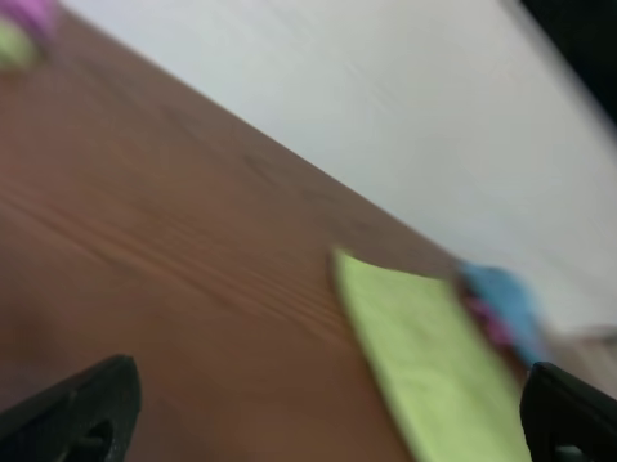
Input: As the frame is displayed, does the lime cloth at x=446, y=384 sit down or up from the magenta cloth at x=36, y=26?
Output: down
Input: To bring the lime cloth at x=446, y=384 to the magenta cloth at x=36, y=26, is the motion to the right or to the left in the image?
Output: left
